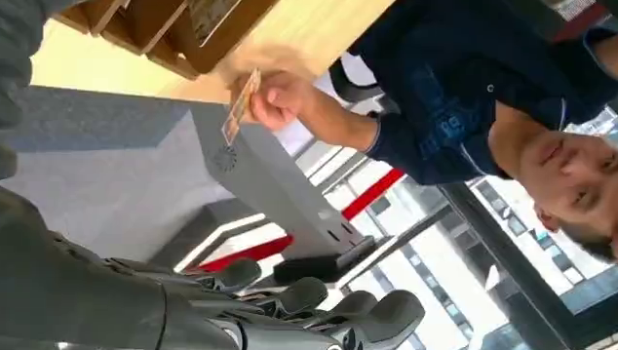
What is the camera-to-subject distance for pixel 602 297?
9.535ft

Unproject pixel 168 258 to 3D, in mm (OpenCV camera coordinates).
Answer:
(-1083, 641, 3254)

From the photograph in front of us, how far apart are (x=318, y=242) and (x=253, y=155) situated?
1.097 ft

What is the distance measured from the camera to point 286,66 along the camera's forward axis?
0.577 meters

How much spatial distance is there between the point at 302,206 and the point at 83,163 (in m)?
1.091

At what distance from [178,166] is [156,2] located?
220.6 centimetres

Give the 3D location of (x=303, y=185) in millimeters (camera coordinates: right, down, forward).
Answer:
(-18, 33, 1391)

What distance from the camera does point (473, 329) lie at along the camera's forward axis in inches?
139.03

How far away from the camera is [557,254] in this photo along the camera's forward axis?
306.2 cm

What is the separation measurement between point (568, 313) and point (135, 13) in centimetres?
343.4

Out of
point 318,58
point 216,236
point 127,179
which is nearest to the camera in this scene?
point 318,58

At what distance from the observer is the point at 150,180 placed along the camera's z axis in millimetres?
2271

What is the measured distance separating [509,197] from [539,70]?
2.764 metres

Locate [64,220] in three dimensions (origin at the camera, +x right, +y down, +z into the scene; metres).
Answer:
(-1.239, 0.231, 2.124)

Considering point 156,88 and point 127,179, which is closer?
point 156,88

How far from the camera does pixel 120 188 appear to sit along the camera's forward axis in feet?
7.091

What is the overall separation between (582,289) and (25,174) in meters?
3.399

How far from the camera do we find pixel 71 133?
159.2cm

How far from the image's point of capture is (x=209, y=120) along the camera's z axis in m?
1.386

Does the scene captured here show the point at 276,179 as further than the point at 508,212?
No

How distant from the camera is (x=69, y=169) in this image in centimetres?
177.8

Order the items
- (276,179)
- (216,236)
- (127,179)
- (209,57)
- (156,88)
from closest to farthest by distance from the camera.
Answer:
(209,57) → (156,88) → (276,179) → (127,179) → (216,236)

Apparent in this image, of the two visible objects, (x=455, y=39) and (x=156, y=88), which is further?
(x=455, y=39)
